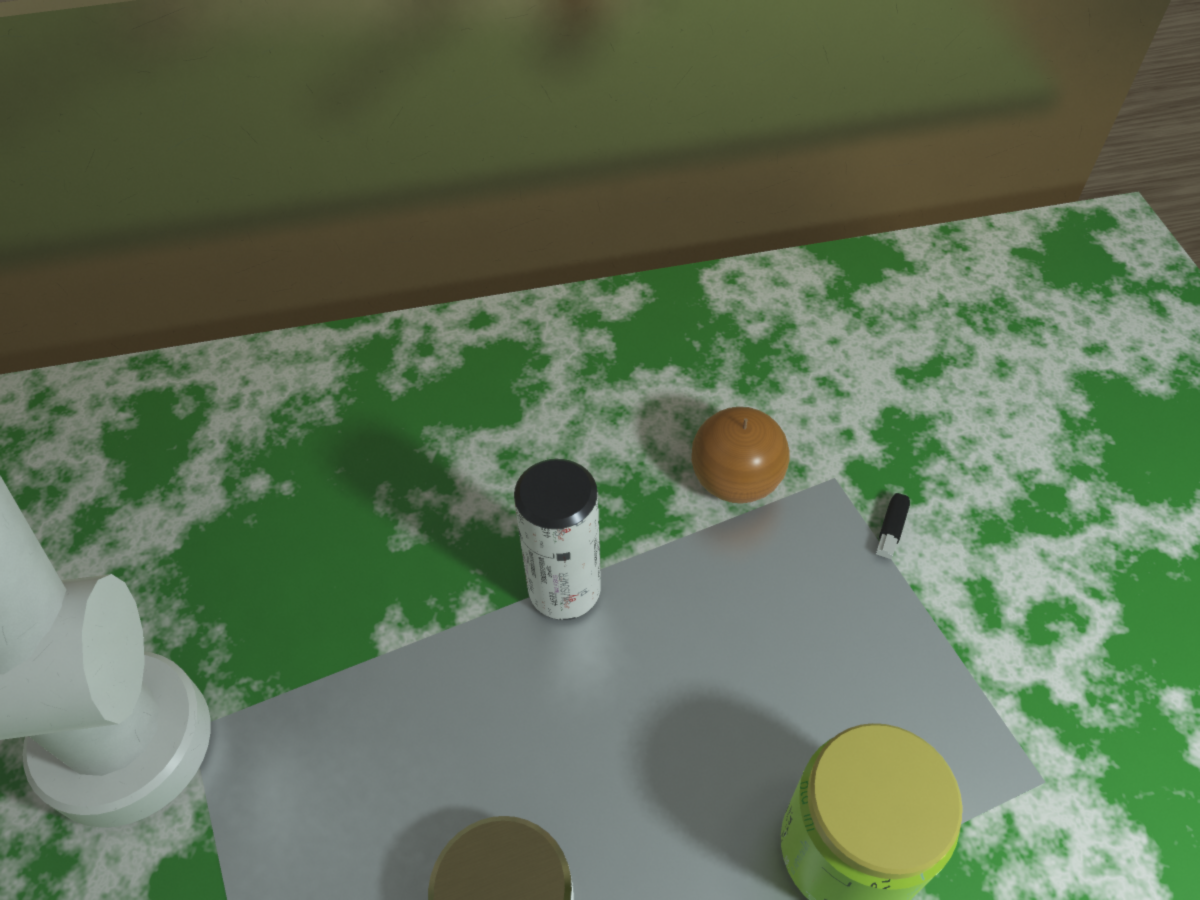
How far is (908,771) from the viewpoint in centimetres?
56.4

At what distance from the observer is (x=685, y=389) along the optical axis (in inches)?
34.01

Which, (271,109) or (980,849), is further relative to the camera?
(271,109)

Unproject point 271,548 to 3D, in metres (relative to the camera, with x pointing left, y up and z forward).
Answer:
(0.250, -0.075, 0.780)

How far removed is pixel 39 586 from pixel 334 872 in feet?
0.836

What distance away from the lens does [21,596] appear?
0.521 metres

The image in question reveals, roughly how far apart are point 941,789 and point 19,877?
22.16 inches

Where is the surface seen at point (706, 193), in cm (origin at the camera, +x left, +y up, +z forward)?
(-10.4, 25.0, 99.9)

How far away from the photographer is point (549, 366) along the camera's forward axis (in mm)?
881

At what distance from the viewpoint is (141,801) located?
25.27 inches

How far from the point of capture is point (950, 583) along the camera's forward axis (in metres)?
0.753

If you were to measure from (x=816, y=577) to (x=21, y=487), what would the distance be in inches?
24.68

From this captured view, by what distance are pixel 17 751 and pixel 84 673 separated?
0.212 meters

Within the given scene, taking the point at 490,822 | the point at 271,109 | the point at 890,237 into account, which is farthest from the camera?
the point at 890,237

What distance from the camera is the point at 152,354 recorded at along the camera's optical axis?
0.896 metres

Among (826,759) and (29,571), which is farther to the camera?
(826,759)

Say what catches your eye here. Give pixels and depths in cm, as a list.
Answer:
- jar (871, 816): 55.0 cm
- can (559, 537): 64.2 cm

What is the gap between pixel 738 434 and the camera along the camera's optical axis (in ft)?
2.464
